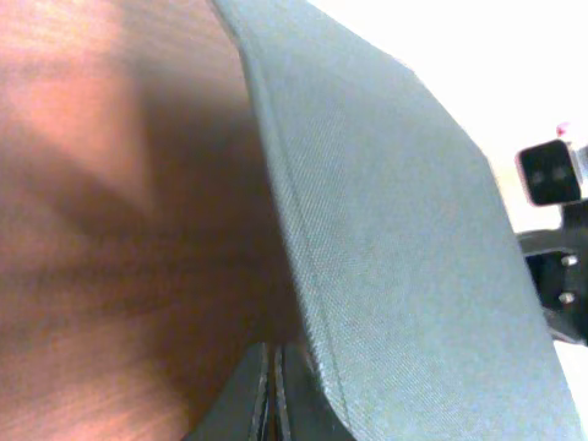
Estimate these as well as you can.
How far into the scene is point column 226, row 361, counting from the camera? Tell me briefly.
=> I'd say 15.7 cm.
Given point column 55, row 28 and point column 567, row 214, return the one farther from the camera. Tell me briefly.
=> Point column 567, row 214 lies farther out.
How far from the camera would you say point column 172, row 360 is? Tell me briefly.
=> Roughly 13.9 cm.
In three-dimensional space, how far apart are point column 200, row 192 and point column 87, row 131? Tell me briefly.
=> ~5.0 cm
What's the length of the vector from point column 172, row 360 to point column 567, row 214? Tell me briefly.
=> Estimated: 25.4 cm.
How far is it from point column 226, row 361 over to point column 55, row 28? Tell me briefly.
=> It comes to 14.0 cm.
